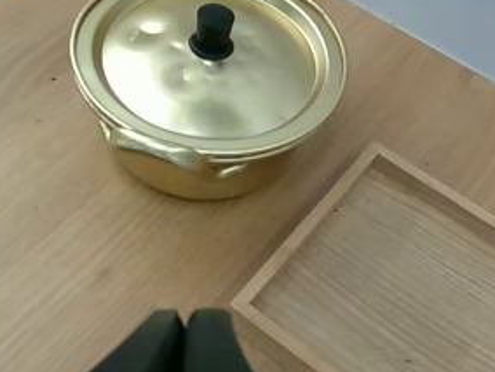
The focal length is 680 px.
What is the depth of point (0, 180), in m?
0.424
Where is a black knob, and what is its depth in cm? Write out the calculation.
Pixel: (213, 44)
Edge pixels: (210, 58), (213, 4)
Size in pixels = sqrt((213 - 210)**2 + (58 - 4)**2) = 54 px
True size ~ 3.2 cm
Distance from the camera = focal length * true size / size in pixels = 680 * 3.2 / 54 = 40.3 cm
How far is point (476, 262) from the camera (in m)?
0.429
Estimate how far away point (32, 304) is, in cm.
37.6
